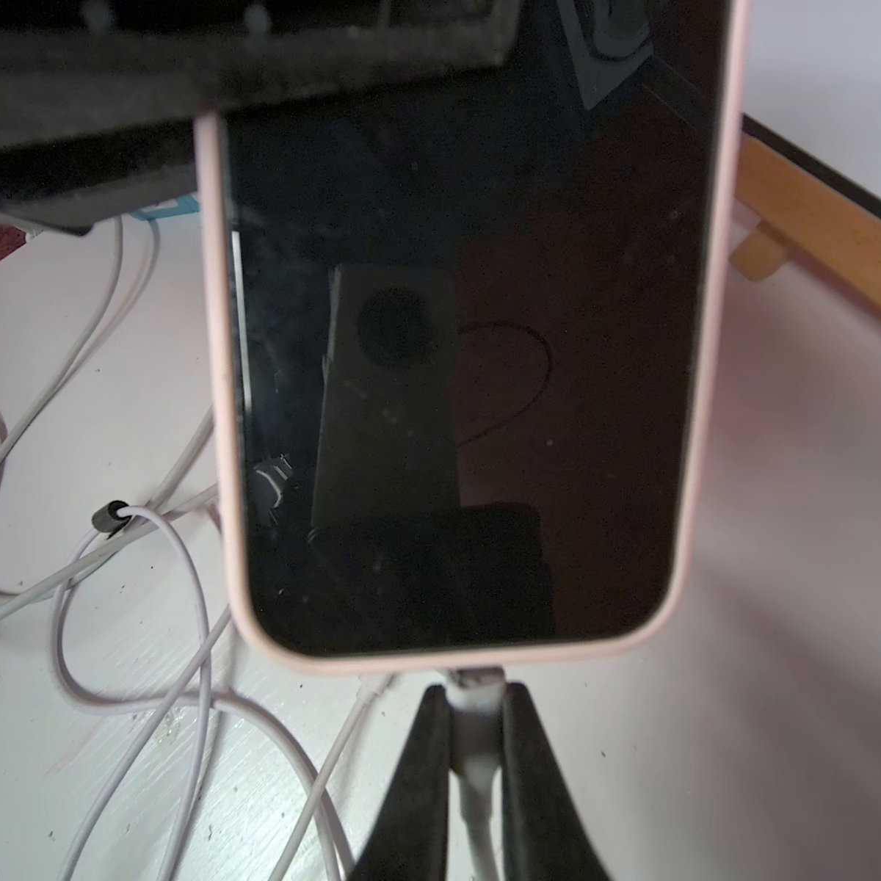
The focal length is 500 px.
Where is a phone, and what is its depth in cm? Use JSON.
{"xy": [466, 233], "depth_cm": 7.2}
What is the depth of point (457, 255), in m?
0.07
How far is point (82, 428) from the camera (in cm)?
29.7
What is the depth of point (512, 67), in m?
0.07
